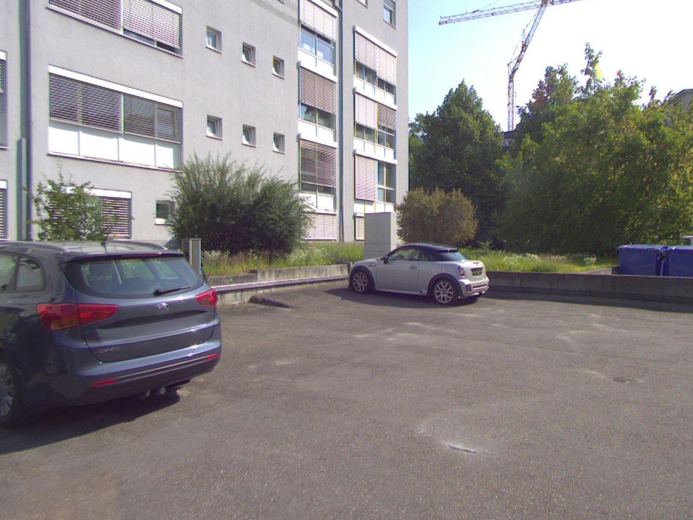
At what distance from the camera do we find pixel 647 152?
61.7 ft

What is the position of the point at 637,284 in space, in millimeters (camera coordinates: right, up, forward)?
(6613, -543, 11103)

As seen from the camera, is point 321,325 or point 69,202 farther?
point 69,202

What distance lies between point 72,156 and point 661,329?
14533mm

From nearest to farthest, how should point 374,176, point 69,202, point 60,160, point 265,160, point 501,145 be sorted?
1. point 69,202
2. point 60,160
3. point 265,160
4. point 374,176
5. point 501,145

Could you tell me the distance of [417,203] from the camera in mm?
23632

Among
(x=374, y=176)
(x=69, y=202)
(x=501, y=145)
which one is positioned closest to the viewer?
(x=69, y=202)

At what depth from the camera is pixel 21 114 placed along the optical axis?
12.9 meters

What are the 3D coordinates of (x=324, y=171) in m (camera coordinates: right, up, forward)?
(-1.00, 3.93, 23.07)

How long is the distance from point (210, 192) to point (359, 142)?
1396 cm

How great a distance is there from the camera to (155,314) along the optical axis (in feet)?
14.3

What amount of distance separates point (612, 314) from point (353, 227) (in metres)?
16.6

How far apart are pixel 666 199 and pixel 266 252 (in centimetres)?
1701

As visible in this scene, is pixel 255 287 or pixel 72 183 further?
pixel 72 183

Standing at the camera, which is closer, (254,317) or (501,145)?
(254,317)

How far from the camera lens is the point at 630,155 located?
1804 centimetres

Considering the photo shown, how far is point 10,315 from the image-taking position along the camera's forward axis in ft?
14.0

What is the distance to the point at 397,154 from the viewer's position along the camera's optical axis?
2900 centimetres

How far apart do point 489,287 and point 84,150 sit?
11.9m

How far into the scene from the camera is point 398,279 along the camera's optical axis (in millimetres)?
12345

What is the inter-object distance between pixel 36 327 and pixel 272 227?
364 inches

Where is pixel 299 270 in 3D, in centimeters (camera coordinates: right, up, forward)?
(-125, -27, 1349)

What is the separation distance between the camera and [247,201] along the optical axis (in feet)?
42.8
